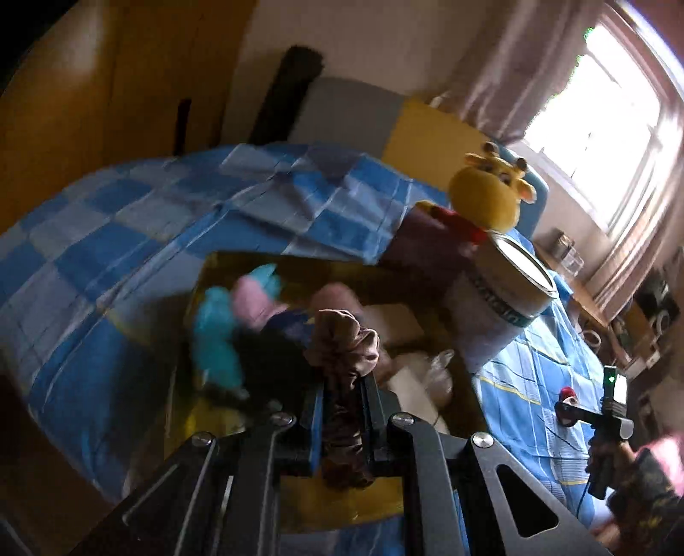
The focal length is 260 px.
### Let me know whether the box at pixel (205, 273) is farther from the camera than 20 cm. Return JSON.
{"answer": true}

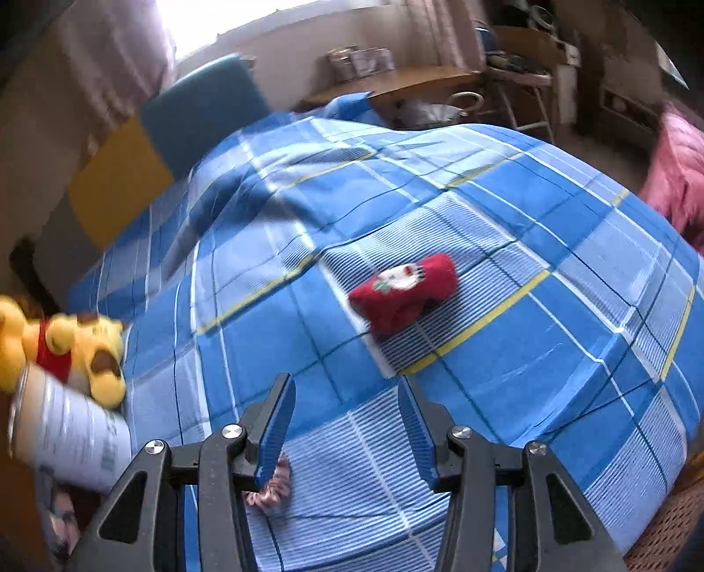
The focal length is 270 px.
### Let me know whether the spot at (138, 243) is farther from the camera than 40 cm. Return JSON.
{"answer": true}

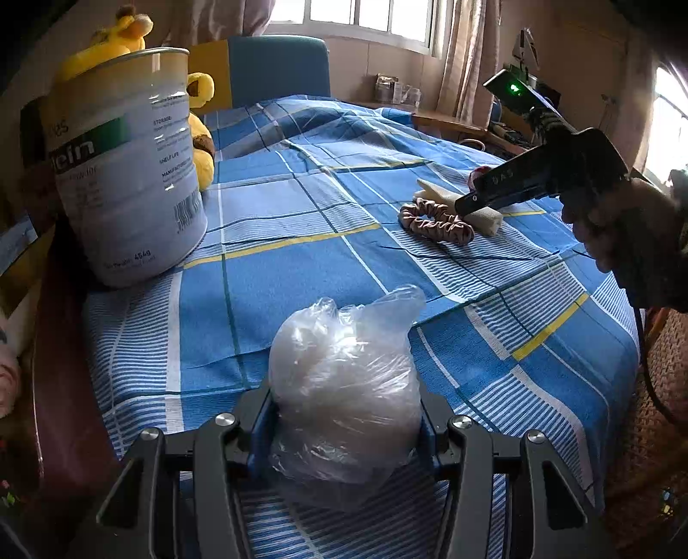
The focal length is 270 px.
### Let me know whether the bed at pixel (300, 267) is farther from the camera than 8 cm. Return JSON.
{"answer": true}

